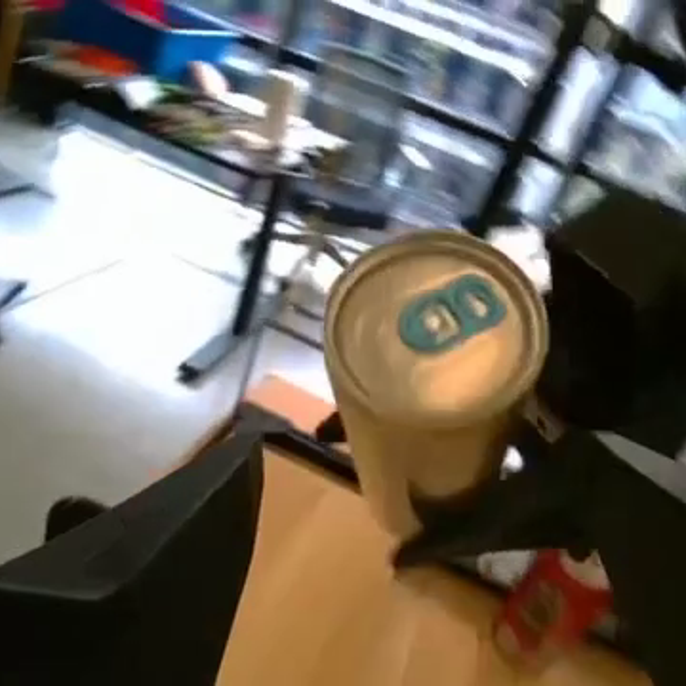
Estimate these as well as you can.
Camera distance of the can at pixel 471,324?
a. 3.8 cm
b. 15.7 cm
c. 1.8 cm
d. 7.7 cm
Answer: b.
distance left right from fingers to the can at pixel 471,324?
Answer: Right 1.8 cm
